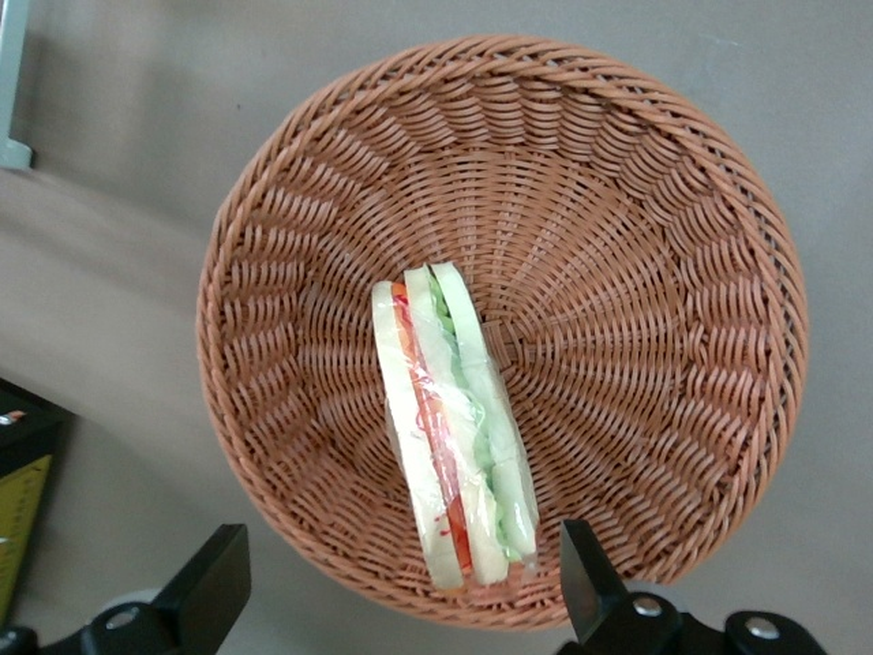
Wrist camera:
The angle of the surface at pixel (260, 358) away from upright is 28 degrees.
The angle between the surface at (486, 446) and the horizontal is 47 degrees.
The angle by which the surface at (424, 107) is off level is 58 degrees.
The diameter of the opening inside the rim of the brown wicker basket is 11 inches.
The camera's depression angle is 76 degrees.
